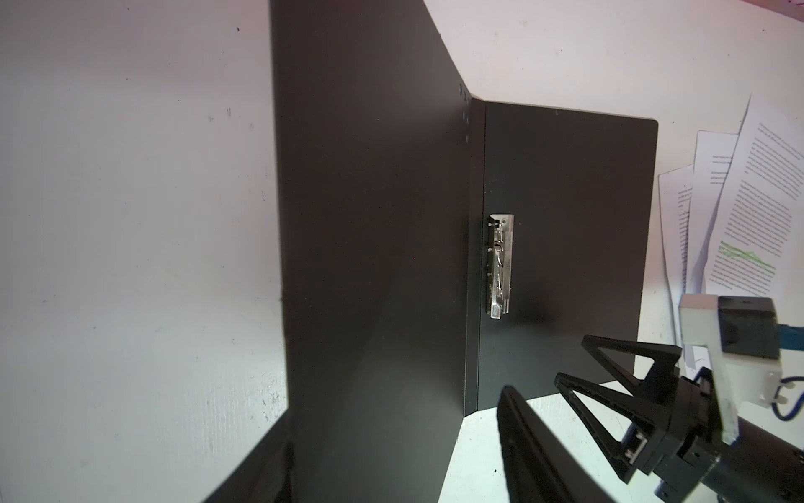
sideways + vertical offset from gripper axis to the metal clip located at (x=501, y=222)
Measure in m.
Right 0.103 metres / down 0.020 metres

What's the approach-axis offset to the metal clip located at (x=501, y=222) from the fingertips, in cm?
About 20.6 centimetres

